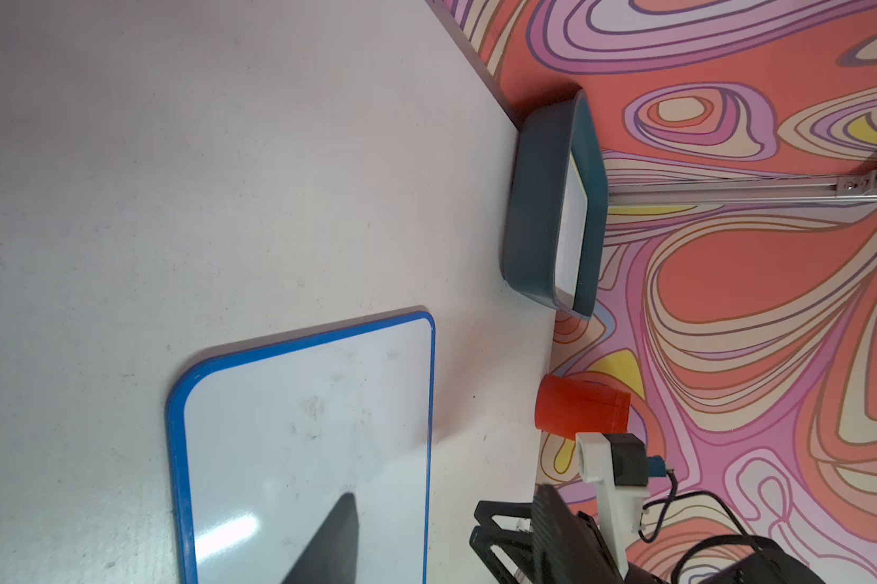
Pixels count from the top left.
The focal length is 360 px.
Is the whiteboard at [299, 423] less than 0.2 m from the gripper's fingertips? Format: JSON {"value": true}
